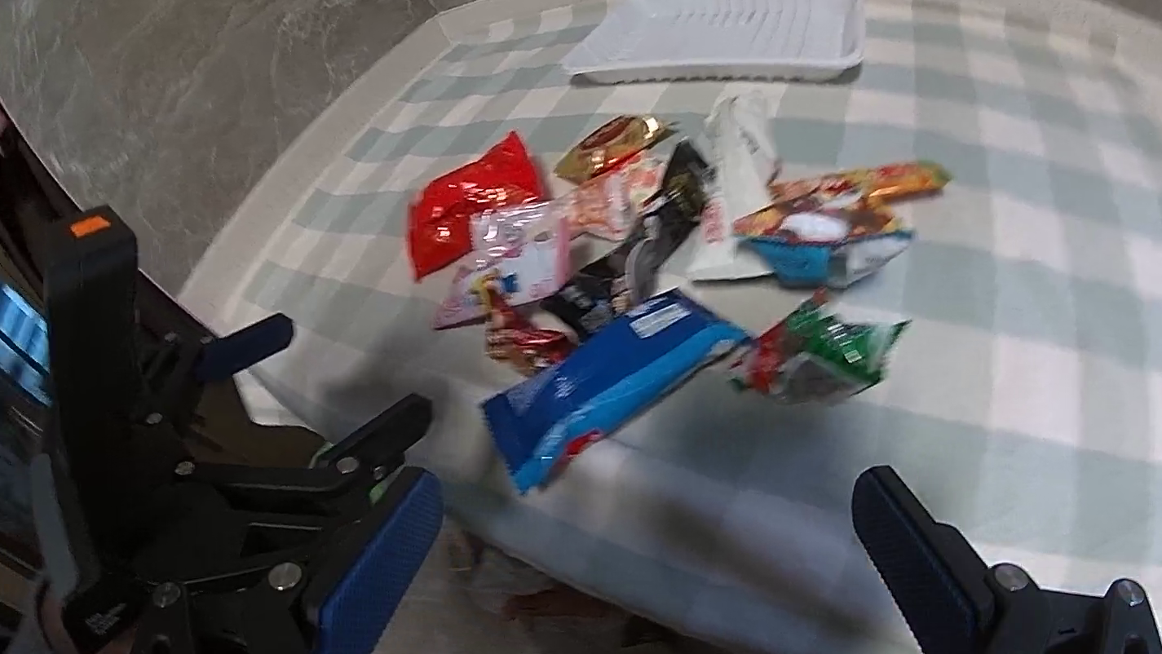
Operator: Sweeping a ruler's edge bottom-to-top across the picture, which object does it meet first, the black cookie packet at 613,282 or the blue pack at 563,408?
Robot: The blue pack
Operator: Seen through the back of a slide of this image, which side holds the green-and-white checked cloth at 1062,404, right or left?
Robot: Left
